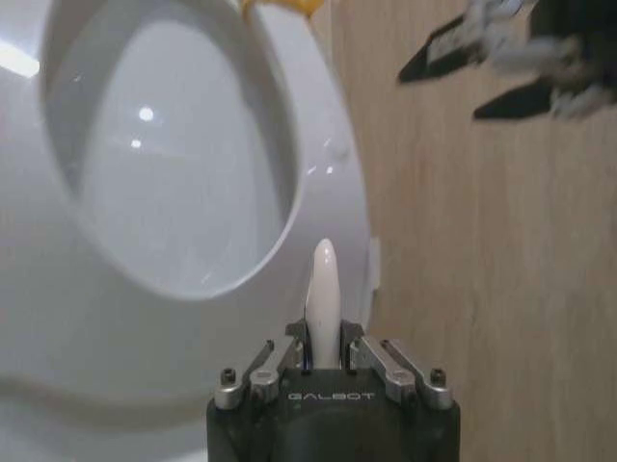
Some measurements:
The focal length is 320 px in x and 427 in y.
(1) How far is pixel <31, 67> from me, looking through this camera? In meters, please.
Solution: 0.197 m.
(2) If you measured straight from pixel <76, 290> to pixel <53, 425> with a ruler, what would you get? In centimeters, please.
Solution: 7.6 cm.
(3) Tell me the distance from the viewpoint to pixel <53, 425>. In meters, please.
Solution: 0.212 m.
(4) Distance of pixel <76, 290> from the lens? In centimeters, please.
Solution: 19.8 cm.
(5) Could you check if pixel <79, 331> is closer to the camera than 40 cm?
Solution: Yep.
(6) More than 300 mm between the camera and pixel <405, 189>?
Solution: Yep.
